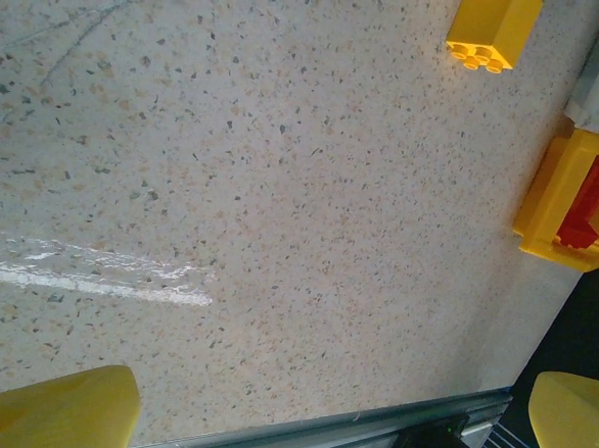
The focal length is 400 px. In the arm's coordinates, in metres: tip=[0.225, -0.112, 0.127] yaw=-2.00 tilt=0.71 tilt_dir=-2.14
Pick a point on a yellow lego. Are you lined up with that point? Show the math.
Yellow lego: pixel (489, 31)
Going straight down, the gripper lands at: (154, 212)
Error right in the image: about 0.188 m
Error up in the image: about 0.061 m
Image right, in the arm's axes = (cos(yaw), sin(yaw)) = (cos(-2.00), sin(-2.00)) = (-0.416, -0.909)
Image up, in the arm's axes = (-sin(yaw), cos(yaw)) = (0.909, -0.416)
Move = error right * image right + error up * image up = 0.188 * (-0.416, -0.909) + 0.061 * (0.909, -0.416) = (-0.023, -0.196) m
Target = tip + move = (0.225, -0.112) + (-0.023, -0.196) = (0.202, -0.308) m
Distance to move = sqrt((-0.023)^2 + (-0.196)^2) = 0.197 m
Lined up (within 0.02 m)? 0.197 >= 0.02, so no
